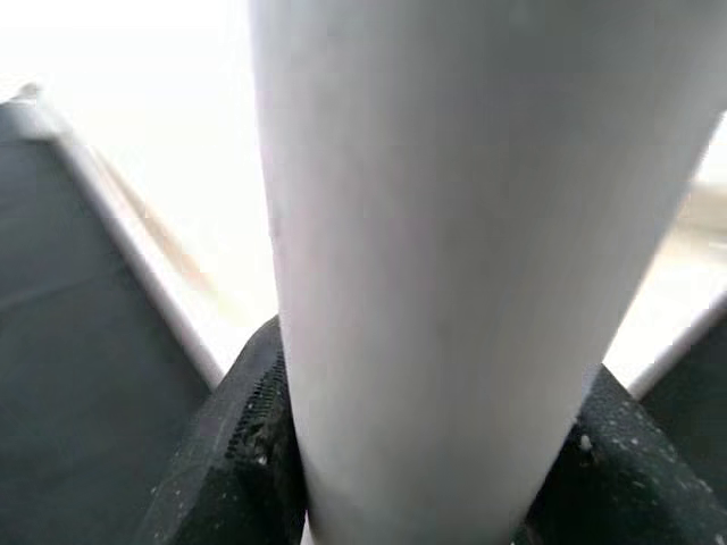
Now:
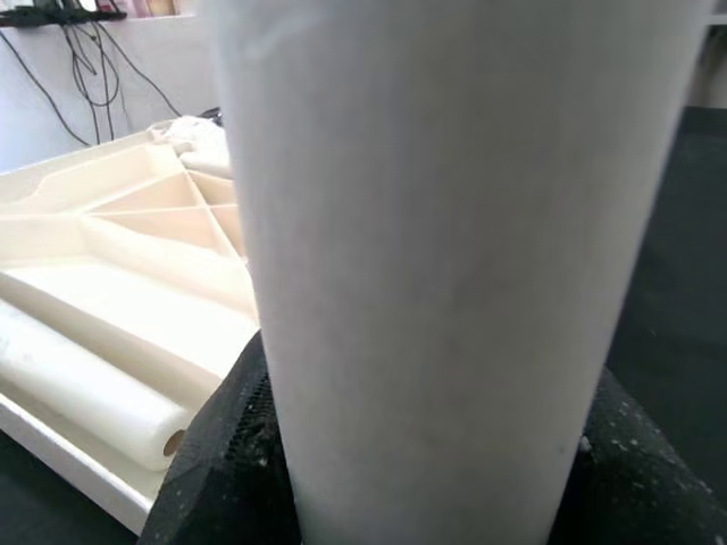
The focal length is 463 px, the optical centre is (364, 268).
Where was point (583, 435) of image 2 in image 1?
on the gripper
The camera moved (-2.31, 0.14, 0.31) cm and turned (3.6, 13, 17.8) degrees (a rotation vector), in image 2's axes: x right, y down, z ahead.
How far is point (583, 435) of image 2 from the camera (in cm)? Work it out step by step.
Same point in image 1: it moves with the camera, so can't triangulate
Depth by eye ≈ 6.0 cm
